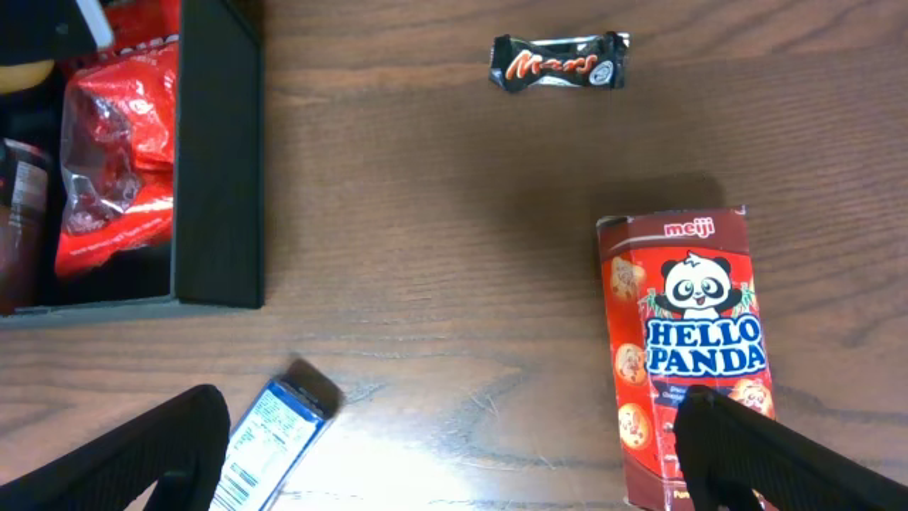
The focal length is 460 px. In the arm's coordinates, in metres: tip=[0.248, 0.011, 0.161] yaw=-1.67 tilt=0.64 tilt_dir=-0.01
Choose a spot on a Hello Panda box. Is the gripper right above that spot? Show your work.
Hello Panda box: pixel (683, 310)
Where the gripper would land: (471, 375)
Gap right in the picture ≈ 0.103 m
Gap up in the picture ≈ 0.033 m
Picture right, in the arm's axes = (cos(yaw), sin(yaw)) = (cos(-1.67), sin(-1.67)) = (-0.099, -0.995)
Picture up, in the arm's axes = (-sin(yaw), cos(yaw)) = (0.995, -0.099)
Move = gap right × picture right + gap up × picture up = 0.103 × (-0.099, -0.995) + 0.033 × (0.995, -0.099) = (0.023, -0.106) m
Target = tip + move = (0.248, 0.011) + (0.023, -0.106) = (0.271, -0.095) m
Distance to move = √(0.023² + (-0.106)²) = 0.108 m
Lined up (within 0.02 m)? 0.108 ≥ 0.02, so no
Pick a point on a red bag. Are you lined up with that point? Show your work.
Red bag: pixel (118, 141)
Where the gripper would land: (471, 375)
Gap right in the picture ≈ -0.194 m
Gap up in the picture ≈ 0.126 m
Picture right, in the arm's axes = (cos(yaw), sin(yaw)) = (cos(-1.67), sin(-1.67)) = (-0.099, -0.995)
Picture up, in the arm's axes = (-sin(yaw), cos(yaw)) = (0.995, -0.099)
Move = gap right × picture right + gap up × picture up = -0.194 × (-0.099, -0.995) + 0.126 × (0.995, -0.099) = (0.145, 0.181) m
Target = tip + move = (0.248, 0.011) + (0.145, 0.181) = (0.393, 0.192) m
Distance to move = √(0.145² + 0.181²) = 0.232 m
Lined up (within 0.02 m)? 0.232 ≥ 0.02, so no
